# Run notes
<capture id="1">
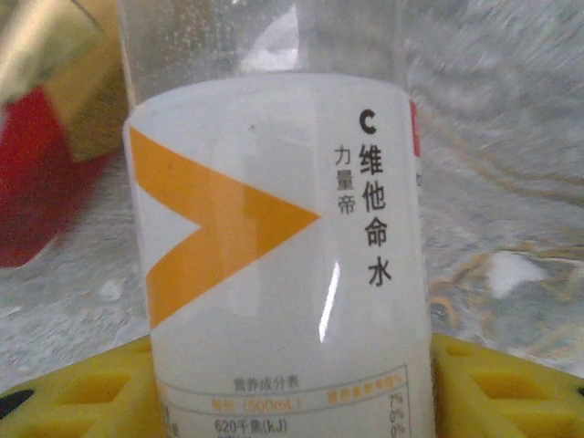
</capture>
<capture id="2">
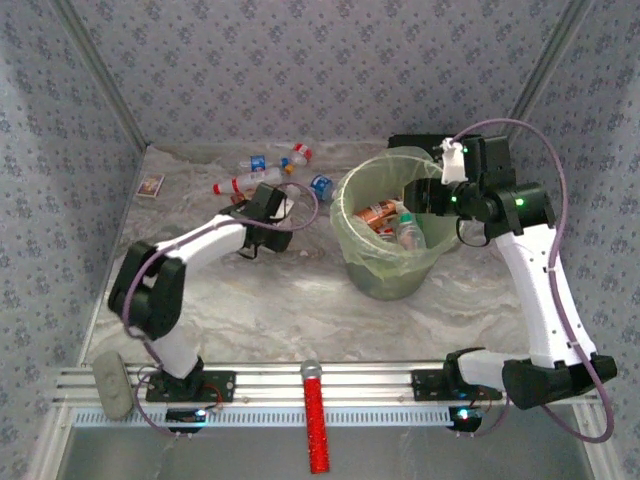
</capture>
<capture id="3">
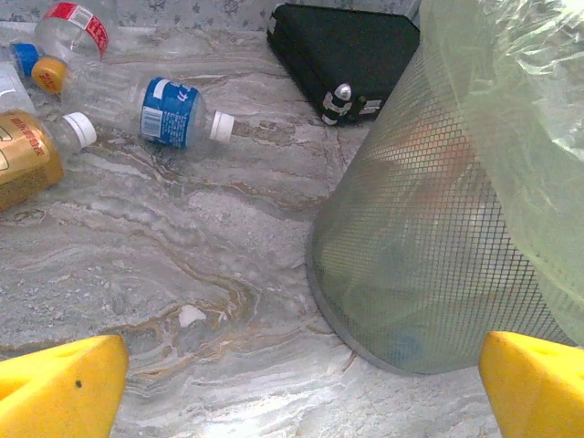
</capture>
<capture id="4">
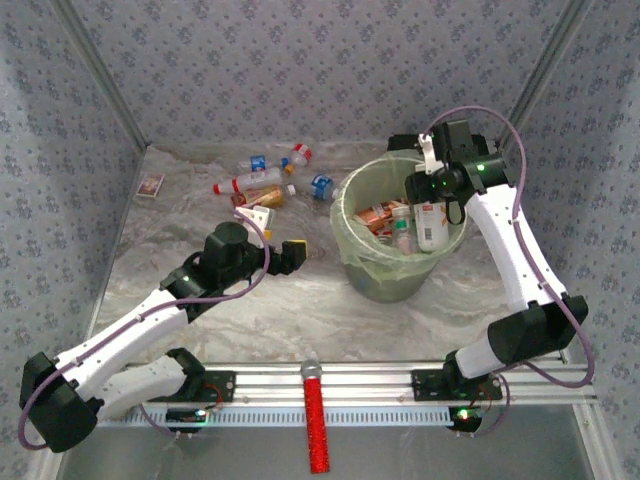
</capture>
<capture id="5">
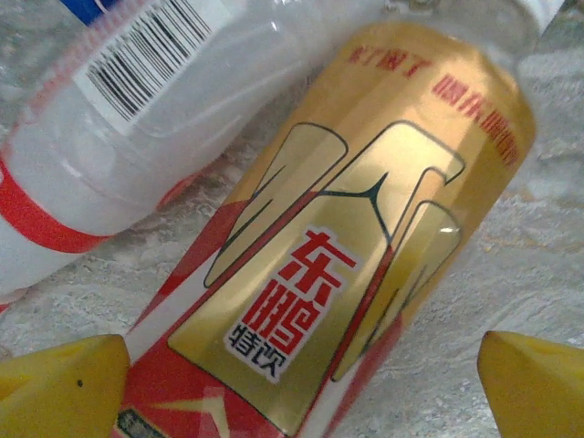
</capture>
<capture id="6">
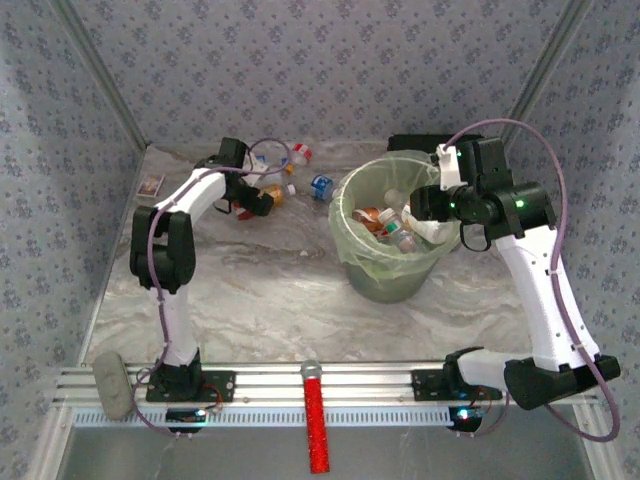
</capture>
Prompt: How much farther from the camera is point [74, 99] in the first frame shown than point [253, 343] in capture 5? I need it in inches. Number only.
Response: 1.3

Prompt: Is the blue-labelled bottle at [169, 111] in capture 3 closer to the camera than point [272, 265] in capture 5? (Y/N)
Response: N.

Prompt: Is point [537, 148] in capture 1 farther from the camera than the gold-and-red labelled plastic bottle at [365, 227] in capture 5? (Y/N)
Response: Y.

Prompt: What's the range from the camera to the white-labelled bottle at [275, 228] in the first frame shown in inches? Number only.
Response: 2.1

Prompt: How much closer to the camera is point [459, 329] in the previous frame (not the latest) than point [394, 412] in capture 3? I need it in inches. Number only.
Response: 6.5

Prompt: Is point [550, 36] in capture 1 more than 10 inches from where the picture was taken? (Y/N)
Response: N.

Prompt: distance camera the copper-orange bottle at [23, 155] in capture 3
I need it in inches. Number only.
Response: 10.5

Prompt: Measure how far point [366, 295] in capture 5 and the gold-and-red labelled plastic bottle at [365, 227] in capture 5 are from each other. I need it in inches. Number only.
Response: 0.6

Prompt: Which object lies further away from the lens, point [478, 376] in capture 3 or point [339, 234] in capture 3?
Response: point [478, 376] in capture 3

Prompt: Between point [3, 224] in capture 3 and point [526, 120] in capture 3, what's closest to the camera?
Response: point [526, 120] in capture 3

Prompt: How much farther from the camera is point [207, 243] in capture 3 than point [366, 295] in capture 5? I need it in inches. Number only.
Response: 10.1

